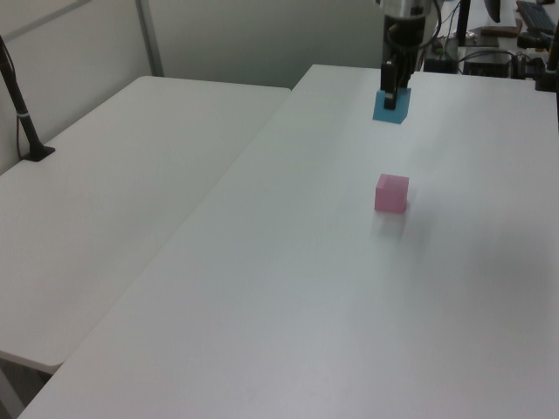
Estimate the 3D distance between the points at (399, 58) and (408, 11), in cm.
8.6
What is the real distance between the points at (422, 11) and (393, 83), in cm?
13.5
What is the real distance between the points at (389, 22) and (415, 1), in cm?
6.1
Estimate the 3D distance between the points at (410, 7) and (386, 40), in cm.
8.0
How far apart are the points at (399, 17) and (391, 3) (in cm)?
3.0
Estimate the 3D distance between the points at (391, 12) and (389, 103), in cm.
17.5
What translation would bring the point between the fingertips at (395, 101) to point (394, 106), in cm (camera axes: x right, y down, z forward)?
-0.9, 1.6, -3.3
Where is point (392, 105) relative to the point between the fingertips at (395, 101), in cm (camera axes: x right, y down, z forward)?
-1.3, 1.4, -3.4
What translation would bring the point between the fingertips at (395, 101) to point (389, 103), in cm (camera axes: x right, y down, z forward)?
-2.0, 1.1, -3.6
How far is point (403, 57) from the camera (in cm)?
102.5
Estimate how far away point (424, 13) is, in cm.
96.7
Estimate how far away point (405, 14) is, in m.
0.96
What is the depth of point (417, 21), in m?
0.99
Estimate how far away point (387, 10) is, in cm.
98.1
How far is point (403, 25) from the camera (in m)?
0.98
